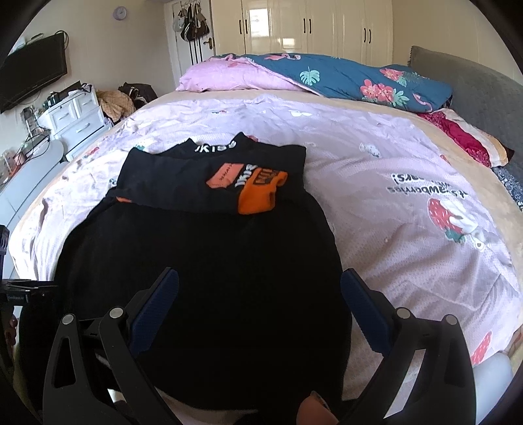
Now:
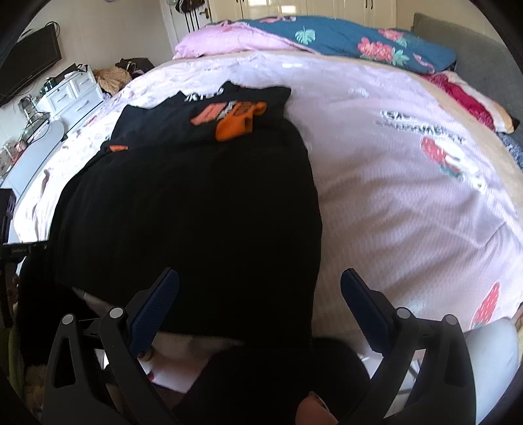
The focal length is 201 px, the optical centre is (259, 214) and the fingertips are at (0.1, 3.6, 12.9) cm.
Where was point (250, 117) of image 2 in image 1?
[274, 191]
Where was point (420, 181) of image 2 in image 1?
[429, 256]
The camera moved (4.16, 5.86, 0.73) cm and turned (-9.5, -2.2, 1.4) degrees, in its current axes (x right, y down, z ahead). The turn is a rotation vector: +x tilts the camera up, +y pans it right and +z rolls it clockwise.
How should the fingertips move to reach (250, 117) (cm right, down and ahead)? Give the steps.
Same point in image 1: (274, 191)
Lens distortion: too large to triangulate
Estimated depth ≈ 25.7 cm
Right of the camera ≈ -1.3 cm
Down from the camera ≈ -13.6 cm
From the fingertips = (right, down, depth) - fingertips = (-1.3, -13.6, 25.7) - (0.1, 3.6, 12.9) = (-1.4, -17.2, 12.8) cm
If I closed now, would that point be between the fingertips? no
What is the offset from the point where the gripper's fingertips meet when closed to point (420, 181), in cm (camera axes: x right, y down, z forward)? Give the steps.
Same point in image 1: (429, 256)
Lens distortion: too large to triangulate
Estimated depth ≈ 17.8 cm
Right of the camera ≈ 19.0 cm
Down from the camera ≈ -4.0 cm
From the fingertips = (right, down, depth) - fingertips = (19.0, -4.0, 17.8) - (0.1, 3.6, 12.9) = (18.9, -7.6, 4.9) cm
If I closed now, would that point be between the fingertips? no
